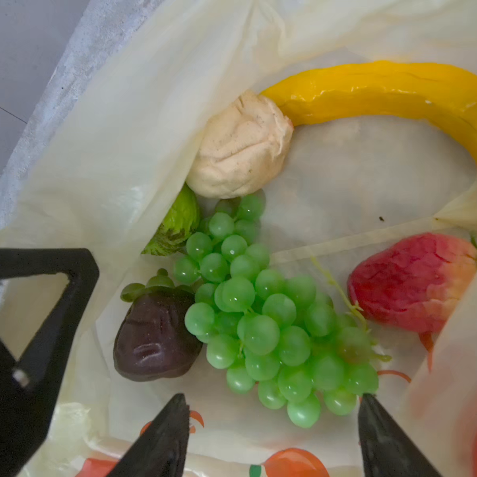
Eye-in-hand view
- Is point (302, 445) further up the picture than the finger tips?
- no
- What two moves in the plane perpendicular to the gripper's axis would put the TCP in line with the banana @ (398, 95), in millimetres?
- right 77 mm; up 95 mm
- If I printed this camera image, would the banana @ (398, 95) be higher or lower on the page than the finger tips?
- higher
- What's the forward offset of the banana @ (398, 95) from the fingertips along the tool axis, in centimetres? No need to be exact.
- 13 cm
